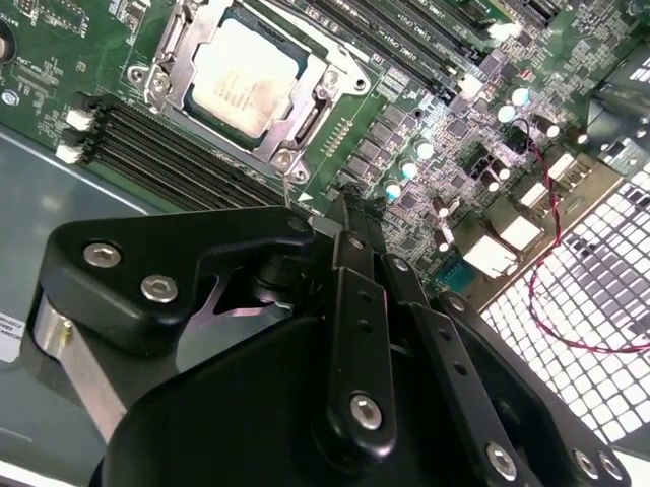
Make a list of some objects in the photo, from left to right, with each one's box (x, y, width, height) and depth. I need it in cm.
green motherboard: [0, 0, 642, 291]; 18.2 cm
metal CPU socket bracket: [127, 0, 244, 185]; 18.7 cm
black memory slot: [308, 0, 148, 100]; 18.7 cm

